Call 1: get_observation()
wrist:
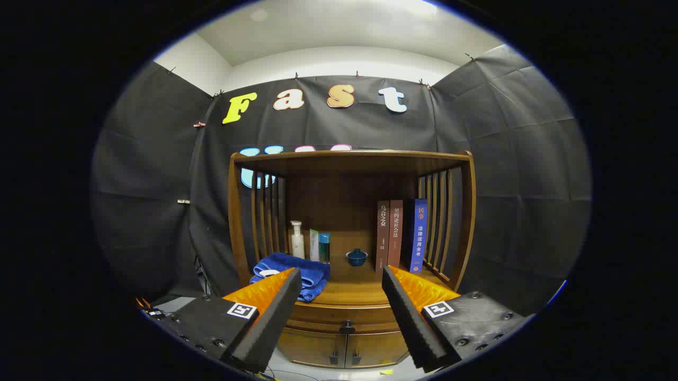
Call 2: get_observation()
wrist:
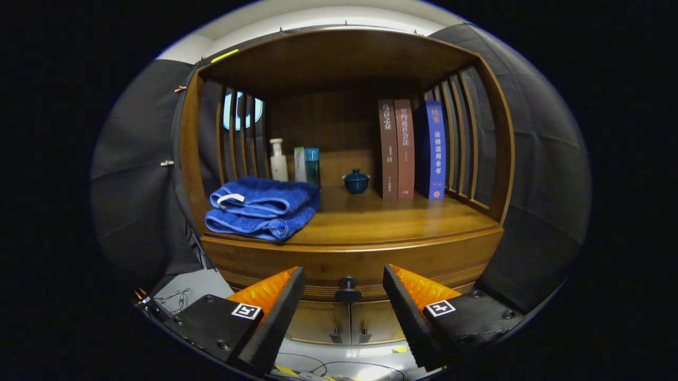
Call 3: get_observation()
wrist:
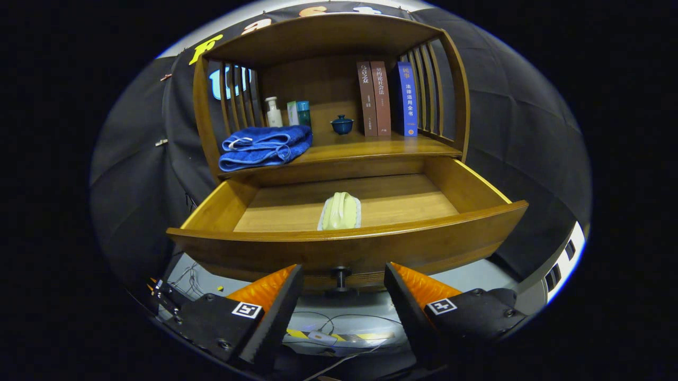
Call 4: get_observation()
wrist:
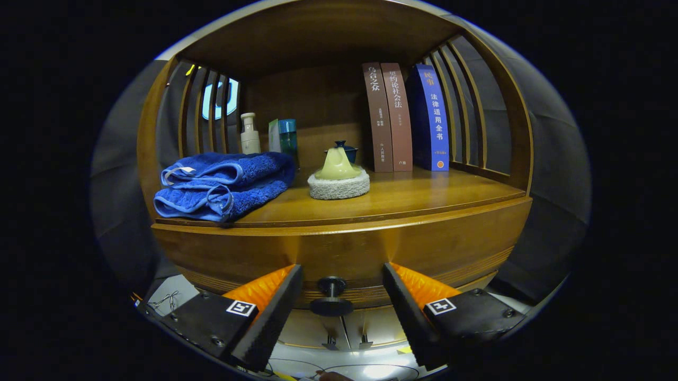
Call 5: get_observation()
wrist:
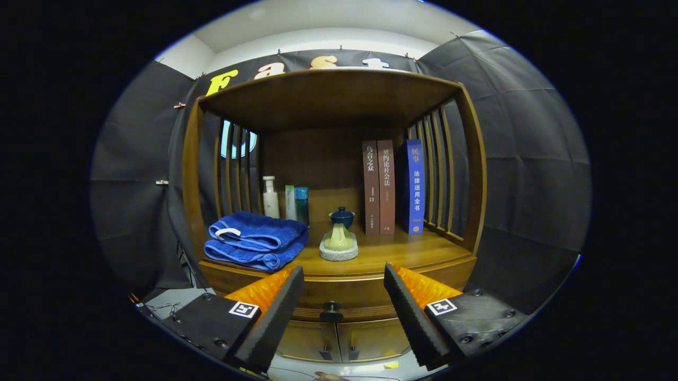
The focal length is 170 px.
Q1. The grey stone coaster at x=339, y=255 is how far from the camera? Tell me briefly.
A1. That's 288 millimeters.

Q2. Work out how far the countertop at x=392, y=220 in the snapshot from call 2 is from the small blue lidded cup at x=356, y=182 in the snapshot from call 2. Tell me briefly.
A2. Roughly 177 millimeters.

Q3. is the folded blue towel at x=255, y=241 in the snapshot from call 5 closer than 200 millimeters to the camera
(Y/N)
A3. N

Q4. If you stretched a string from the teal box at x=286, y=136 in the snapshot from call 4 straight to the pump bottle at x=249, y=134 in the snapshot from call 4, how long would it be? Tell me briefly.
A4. 92 millimeters or so.

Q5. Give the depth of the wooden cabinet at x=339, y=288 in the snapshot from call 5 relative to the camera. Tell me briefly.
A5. It's 228 millimeters away.

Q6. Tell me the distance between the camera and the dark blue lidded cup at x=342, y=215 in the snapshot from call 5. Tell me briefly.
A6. It's roughly 470 millimeters from the lens.

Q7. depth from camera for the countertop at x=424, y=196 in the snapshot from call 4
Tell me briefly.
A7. Roughly 170 millimeters.

